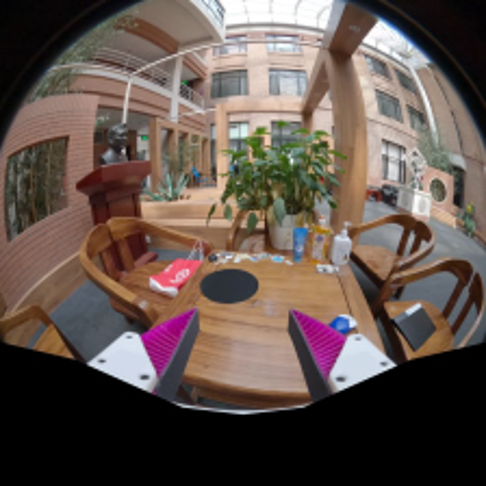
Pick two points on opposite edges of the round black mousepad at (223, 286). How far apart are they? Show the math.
Real span ≈ 20.8 cm
Edges: (200, 286), (257, 286)
Apparent span = 257 - 200 = 57 px
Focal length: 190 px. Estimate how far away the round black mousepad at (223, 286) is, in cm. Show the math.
Distance from the camera = focal length × real span / apparent span = 190 × 20.8 / 57 = 69.3 cm
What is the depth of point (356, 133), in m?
1.35
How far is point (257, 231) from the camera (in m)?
1.84
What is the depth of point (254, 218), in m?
1.19
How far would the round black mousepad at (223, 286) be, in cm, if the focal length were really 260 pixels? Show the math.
Distance from the camera = focal length × real span / apparent span = 260 × 20.8 / 57 = 94.9 cm
